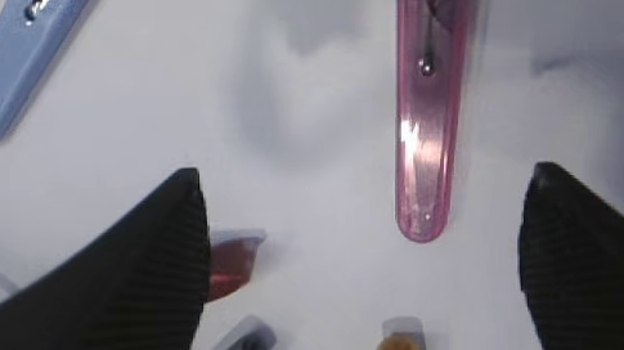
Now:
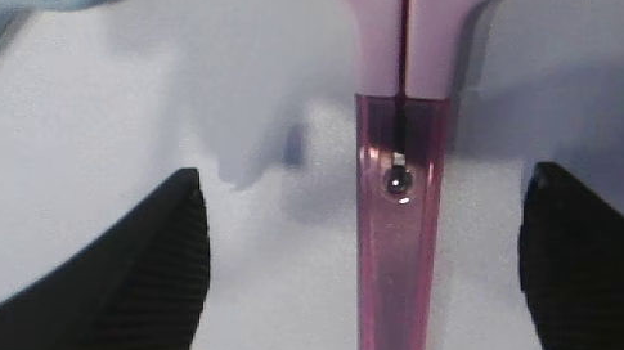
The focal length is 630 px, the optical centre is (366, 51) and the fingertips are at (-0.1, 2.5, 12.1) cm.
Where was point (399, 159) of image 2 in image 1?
[430, 47]
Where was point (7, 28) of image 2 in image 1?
out of view
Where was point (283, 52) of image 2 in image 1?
out of view
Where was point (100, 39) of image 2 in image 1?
out of view
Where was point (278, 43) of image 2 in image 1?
out of view
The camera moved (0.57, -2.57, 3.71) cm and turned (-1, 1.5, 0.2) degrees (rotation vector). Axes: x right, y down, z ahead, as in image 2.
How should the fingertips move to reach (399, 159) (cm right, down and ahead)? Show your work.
In image 1: (430, 47)
Lens distortion: small
Corrected for the turn = (430, 47) rotated by (1, -1.5, -0.2) degrees = (413, 36)
Disparity in y = 36 - 159 = -123 px
Pixels from centre = 36 - 51 = -15 px
Depth = (focal length * move down - pixels from centre * move ahead) / disparity = (630 * (-2.57) - (-15) * 3.71) / (-123) = (-1619.1 - (-55.65)) / (-123) = -1563.45 / (-123) = 12.7 cm
Right of the camera = (x - centre x) * depth / focal length = (399 - 366) * 12.7 / 630 = 0.7 cm
Down from the camera = (y - centre y) * depth / focal length = (159 - 51) * 12.7 / 630 = 2.2 cm
Offset = (right, down, depth) - fingertips = (0.7, 2.2, 12.7) - (-0.1, 2.5, 12.1) = (0.8, -0.3, 0.6) cm
Between the fingers? maybe
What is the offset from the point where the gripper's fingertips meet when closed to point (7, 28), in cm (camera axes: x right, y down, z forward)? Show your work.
In image 1: out of view, so can't triangulate
Depth ≈ 13.4 cm
Right of the camera = (x - centre x) * depth / focal length = (7 - 366) * 13.4 / 630 = -7.6 cm
Down from the camera = (y - centre y) * depth / focal length = (28 - 51) * 13.4 / 630 = -0.5 cm
Offset = (right, down, depth) - fingertips = (-7.6, -0.5, 13.4) - (-0.1, 2.5, 12.1) = (-7.5, -3.0, 1.3) cm
Between the fingers? no
